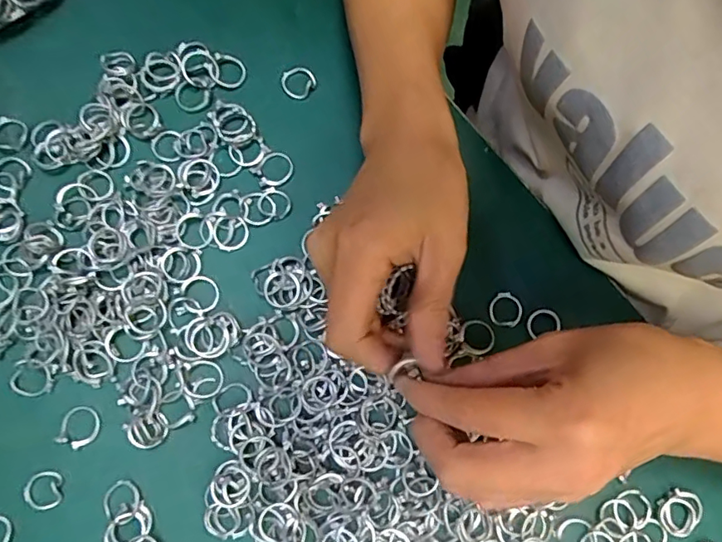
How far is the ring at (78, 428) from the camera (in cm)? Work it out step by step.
Edge pixels: (89, 406), (74, 450)
Actual span ≈ 2.6 cm
Span in the image = √((89 - 74)² + (450 - 406)²) = 46 px
Focal length ≈ 550 px
Depth = focal length × actual span / span in the image = 550 × 2.6 / 46 = 31.1 cm
